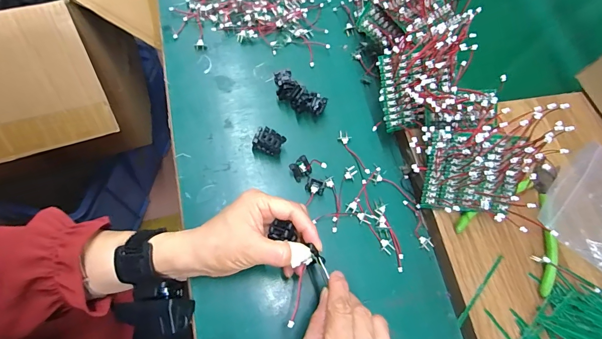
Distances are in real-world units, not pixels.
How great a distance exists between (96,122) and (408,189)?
1.402ft

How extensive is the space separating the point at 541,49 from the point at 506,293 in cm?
72.0

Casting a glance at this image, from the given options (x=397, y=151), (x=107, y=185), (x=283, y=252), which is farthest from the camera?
(x=107, y=185)

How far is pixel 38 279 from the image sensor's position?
300 millimetres

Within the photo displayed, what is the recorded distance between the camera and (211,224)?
0.311m

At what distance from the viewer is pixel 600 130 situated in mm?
432

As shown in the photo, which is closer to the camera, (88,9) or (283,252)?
(283,252)

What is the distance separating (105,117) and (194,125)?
0.576 ft

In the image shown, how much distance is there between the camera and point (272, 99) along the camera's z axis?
1.413 ft

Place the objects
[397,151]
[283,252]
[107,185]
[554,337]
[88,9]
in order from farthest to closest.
[107,185], [88,9], [397,151], [554,337], [283,252]

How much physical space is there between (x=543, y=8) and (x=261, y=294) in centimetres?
89.3

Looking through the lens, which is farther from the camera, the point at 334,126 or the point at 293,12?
the point at 293,12

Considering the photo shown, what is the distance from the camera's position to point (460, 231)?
14.00 inches

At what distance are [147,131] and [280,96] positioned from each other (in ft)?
1.493

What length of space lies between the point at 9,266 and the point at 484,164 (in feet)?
1.404

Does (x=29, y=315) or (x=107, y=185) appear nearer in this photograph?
(x=29, y=315)

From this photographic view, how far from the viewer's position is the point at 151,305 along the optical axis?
312 millimetres

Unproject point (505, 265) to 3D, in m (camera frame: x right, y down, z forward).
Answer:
(0.206, 0.097, 0.354)

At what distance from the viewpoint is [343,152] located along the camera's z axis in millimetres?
410

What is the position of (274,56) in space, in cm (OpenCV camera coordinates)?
(-3.4, -14.6, 45.3)

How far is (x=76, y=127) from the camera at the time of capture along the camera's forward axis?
48.4 cm

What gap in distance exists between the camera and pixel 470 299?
1.110 feet

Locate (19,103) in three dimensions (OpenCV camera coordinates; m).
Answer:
(-0.358, -0.083, 0.446)
